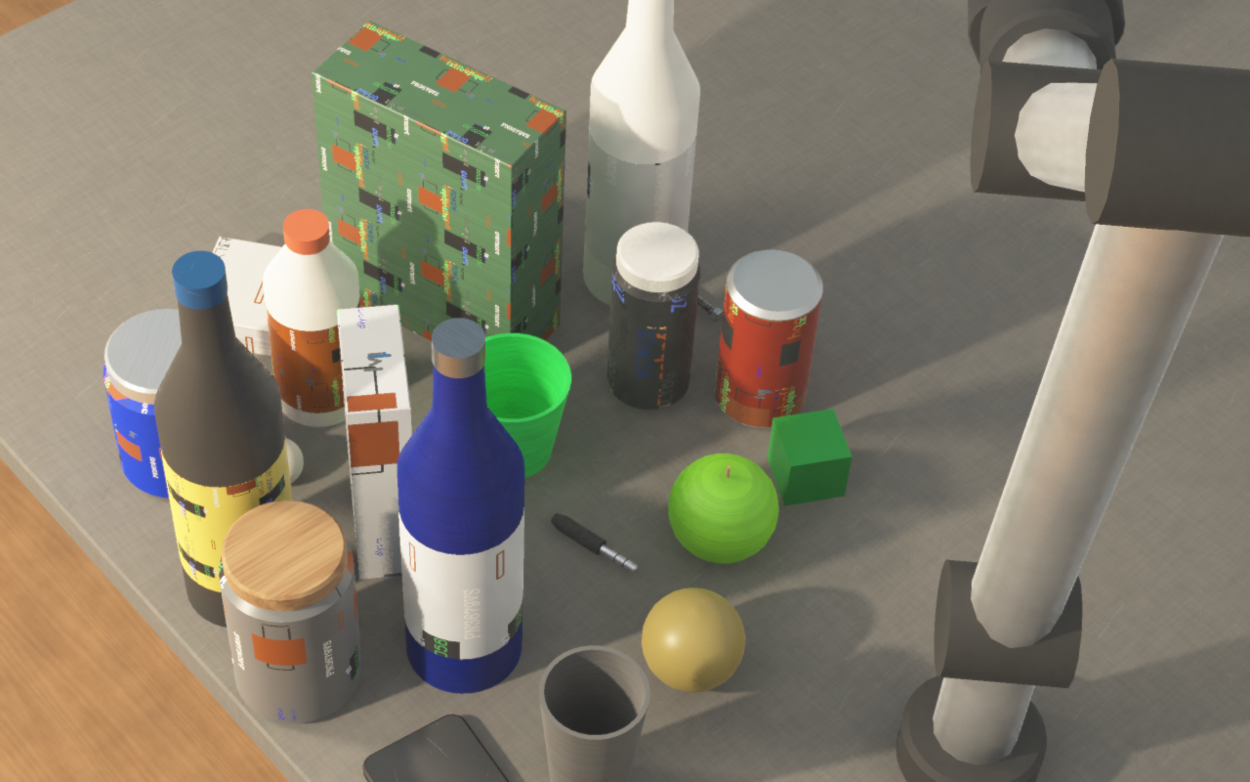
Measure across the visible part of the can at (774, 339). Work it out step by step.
Physical size ≈ 6.5 cm
Opposite edges: (721, 333), (814, 344)
Size in pixels = √((814 − 721)² + (344 − 333)²) = 94 px
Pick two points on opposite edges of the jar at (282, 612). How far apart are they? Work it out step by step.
Physical size ≈ 7.9 cm
Opposite edges: (227, 621), (356, 601)
Size in pixels = √((356 − 227)² + (621 − 601)²) = 131 px
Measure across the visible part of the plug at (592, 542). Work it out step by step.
Physical size ≈ 7.0 cm
Opposite edges: (552, 517), (636, 570)
Size in pixels = √((636 − 552)² + (570 − 517)²) = 99 px
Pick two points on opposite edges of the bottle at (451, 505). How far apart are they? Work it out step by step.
Physical size ≈ 7.4 cm
Opposite edges: (398, 505), (523, 505)
Size in pixels = 523 − 398 = 125 px
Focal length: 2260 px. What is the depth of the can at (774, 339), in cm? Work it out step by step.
Depth = focal length × physical size ÷ size in pixels = 2260 × 6.5 ÷ 94 = 156.3 cm
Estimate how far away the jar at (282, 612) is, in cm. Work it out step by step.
Depth = focal length × physical size ÷ size in pixels = 2260 × 7.9 ÷ 131 = 136.3 cm
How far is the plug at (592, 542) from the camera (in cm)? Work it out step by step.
Depth = focal length × physical size ÷ size in pixels = 2260 × 7.0 ÷ 99 = 159.8 cm
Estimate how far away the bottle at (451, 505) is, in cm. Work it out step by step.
Depth = focal length × physical size ÷ size in pixels = 2260 × 7.4 ÷ 125 = 133.8 cm
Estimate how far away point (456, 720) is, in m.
1.437
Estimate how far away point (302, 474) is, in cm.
157.1
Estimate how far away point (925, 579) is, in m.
1.536
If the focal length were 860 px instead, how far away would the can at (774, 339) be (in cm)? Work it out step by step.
Depth = focal length × physical size ÷ size in pixels = 860 × 6.5 ÷ 94 = 59.5 cm
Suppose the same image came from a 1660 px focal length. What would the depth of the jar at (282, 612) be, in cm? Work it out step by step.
Depth = focal length × physical size ÷ size in pixels = 1660 × 7.9 ÷ 131 = 100.1 cm
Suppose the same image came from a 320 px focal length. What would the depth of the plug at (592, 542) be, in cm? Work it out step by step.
Depth = focal length × physical size ÷ size in pixels = 320 × 7.0 ÷ 99 = 22.6 cm
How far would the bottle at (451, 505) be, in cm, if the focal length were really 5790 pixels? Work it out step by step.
Depth = focal length × physical size ÷ size in pixels = 5790 × 7.4 ÷ 125 = 342.8 cm
